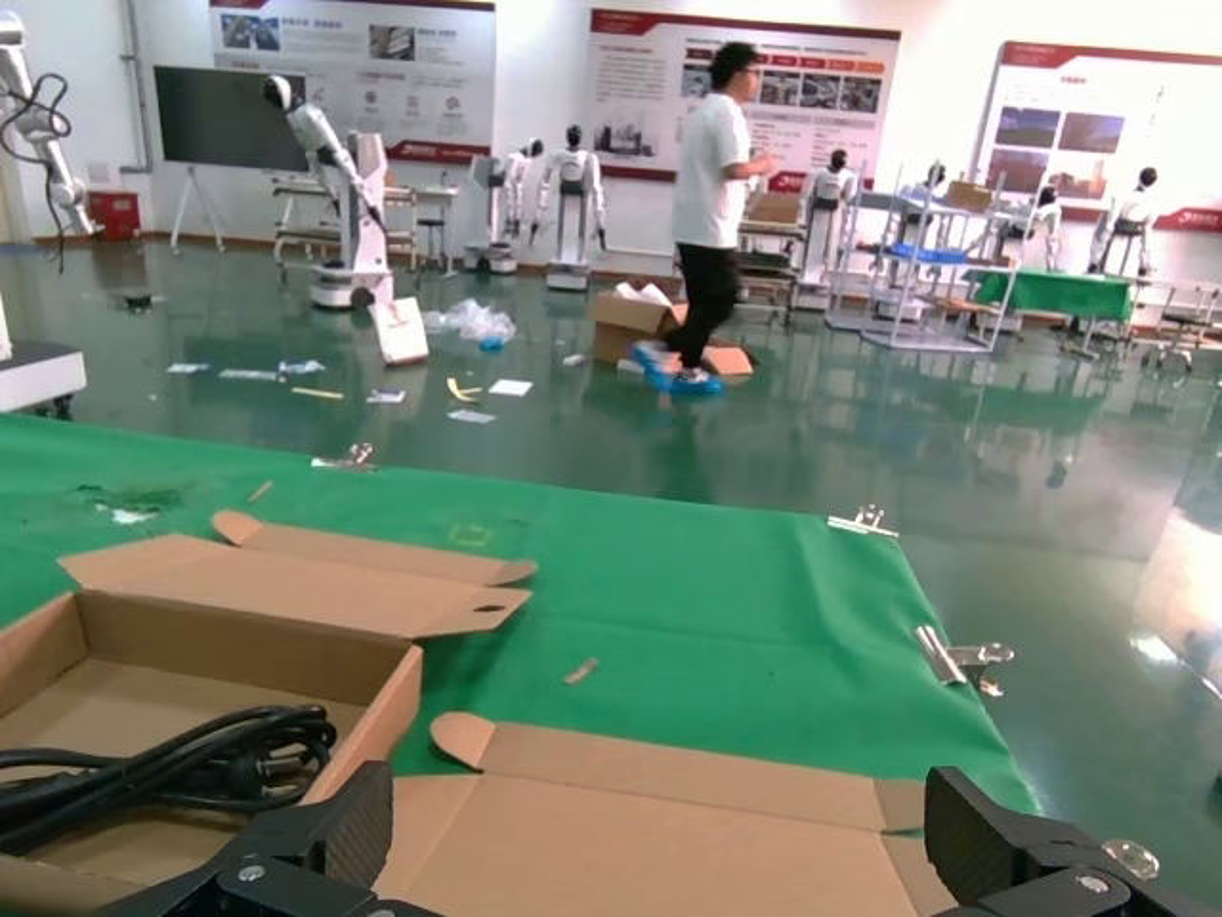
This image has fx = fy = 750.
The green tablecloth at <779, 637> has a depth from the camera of 0.617 m.
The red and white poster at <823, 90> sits 6.366 m from the camera.
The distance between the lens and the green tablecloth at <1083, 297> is 5.876 m.
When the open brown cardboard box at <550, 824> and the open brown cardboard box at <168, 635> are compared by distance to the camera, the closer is the open brown cardboard box at <550, 824>.
